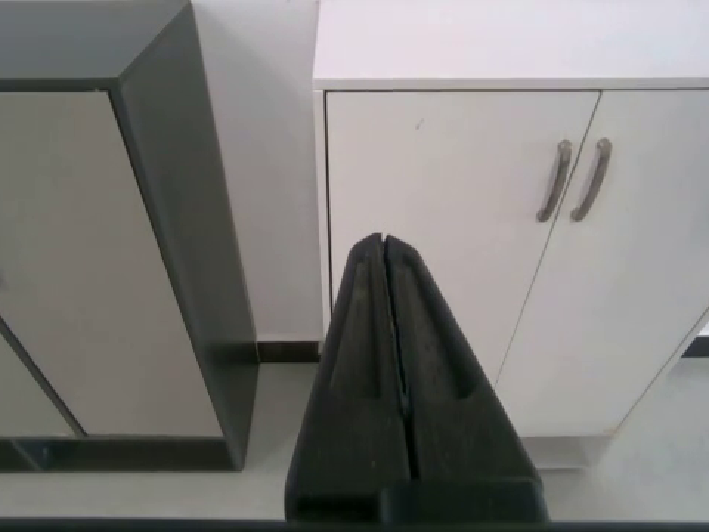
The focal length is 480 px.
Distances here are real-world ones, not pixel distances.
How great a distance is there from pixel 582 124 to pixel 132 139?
44.1cm

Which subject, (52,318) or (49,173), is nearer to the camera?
(49,173)

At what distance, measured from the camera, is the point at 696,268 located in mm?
614

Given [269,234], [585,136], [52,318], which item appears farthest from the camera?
[269,234]

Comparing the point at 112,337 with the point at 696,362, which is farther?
the point at 696,362

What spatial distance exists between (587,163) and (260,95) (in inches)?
19.07

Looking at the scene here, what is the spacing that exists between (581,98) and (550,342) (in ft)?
1.230

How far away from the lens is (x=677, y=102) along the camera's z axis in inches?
18.45

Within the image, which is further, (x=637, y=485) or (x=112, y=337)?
(x=637, y=485)

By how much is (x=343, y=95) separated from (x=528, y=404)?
62.8cm

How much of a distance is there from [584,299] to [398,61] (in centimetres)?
39.4

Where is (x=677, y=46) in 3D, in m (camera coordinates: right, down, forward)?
(0.340, -0.231, 0.530)

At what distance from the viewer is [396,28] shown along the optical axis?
57.4 cm

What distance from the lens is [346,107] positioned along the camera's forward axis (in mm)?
462

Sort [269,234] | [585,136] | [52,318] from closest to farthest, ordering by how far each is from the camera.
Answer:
[585,136] < [52,318] < [269,234]

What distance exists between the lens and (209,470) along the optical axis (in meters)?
1.008

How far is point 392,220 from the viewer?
1.822 ft

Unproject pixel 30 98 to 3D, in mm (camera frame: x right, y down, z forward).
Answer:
(-306, -158, 456)

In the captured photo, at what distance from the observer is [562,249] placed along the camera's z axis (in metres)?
0.592

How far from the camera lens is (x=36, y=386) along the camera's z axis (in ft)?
2.559

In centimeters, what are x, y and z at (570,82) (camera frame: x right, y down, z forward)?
(19.6, -16.8, 45.5)

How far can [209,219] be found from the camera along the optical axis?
2.474 feet

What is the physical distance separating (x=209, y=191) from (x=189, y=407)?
0.363 m
